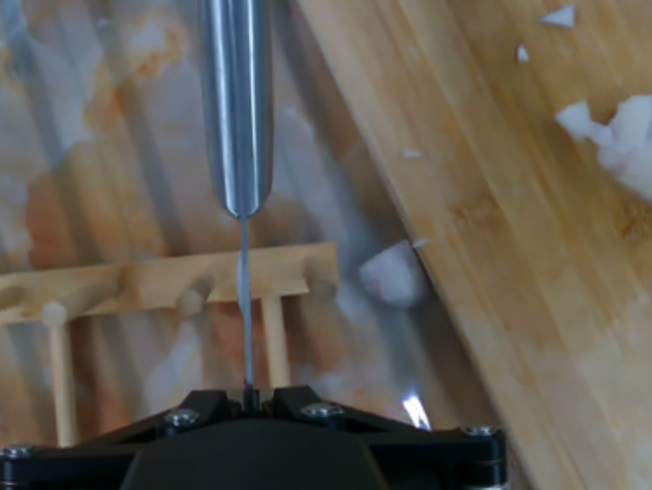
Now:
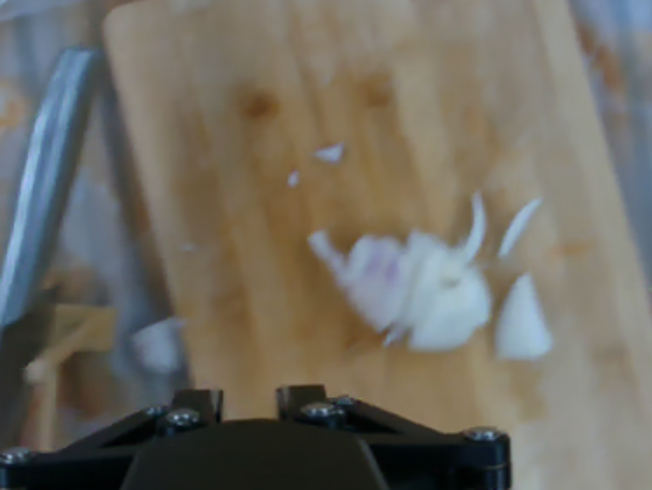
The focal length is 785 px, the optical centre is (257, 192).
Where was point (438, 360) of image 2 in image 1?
out of view
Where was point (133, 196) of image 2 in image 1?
[329, 112]
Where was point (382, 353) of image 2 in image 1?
out of view
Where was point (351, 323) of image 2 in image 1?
[625, 207]
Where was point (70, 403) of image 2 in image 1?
[299, 358]
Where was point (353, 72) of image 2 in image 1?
out of view
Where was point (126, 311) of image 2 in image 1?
[345, 243]
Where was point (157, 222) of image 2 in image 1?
[371, 131]
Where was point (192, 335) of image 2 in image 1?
[435, 254]
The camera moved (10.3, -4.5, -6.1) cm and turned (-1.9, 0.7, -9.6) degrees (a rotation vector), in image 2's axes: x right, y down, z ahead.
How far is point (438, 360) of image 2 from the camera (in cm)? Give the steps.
Same point in image 1: out of view, so can't triangulate
Estimated depth: about 40.8 cm
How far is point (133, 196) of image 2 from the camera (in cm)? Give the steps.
Same point in image 1: (329, 112)
Lens distortion: small
Corrected for the turn = (329, 112) rotated by (1.9, -0.7, 9.6) degrees = (334, 98)
Disparity in x = 334 - 133 = 201 px
Pixels from centre = 334 - 257 = 77 px
Depth = (focal length * move right - pixels from centre * move ahead) / disparity = (785 * 10.3 - 77 * (-6.1)) / 201 = (8085.5 - (-469.7)) / 201 = 8555.2 / 201 = 42.6 cm
